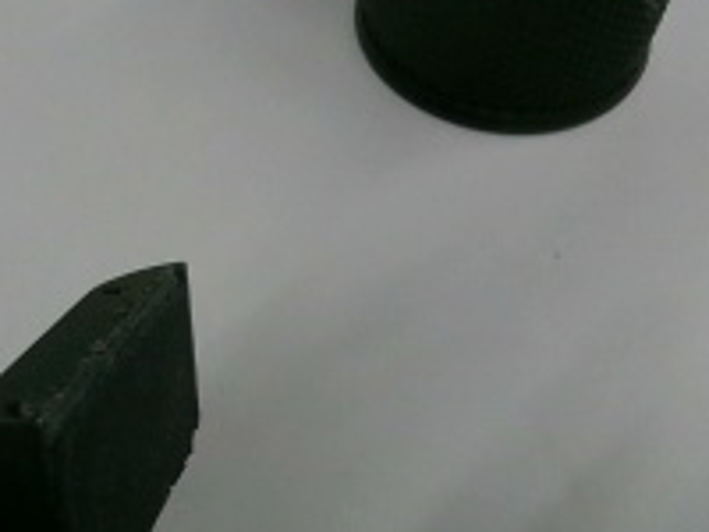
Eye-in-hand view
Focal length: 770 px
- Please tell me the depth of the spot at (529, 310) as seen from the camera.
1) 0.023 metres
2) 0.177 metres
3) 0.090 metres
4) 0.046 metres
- 2
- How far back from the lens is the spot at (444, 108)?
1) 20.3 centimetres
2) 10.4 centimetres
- 1
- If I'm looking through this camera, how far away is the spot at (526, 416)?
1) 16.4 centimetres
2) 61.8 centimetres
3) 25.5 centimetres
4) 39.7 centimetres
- 1
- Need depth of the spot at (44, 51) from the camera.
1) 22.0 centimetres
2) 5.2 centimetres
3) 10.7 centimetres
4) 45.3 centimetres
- 1
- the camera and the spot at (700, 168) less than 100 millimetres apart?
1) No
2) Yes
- 1
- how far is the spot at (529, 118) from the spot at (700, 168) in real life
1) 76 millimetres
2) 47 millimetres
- 2
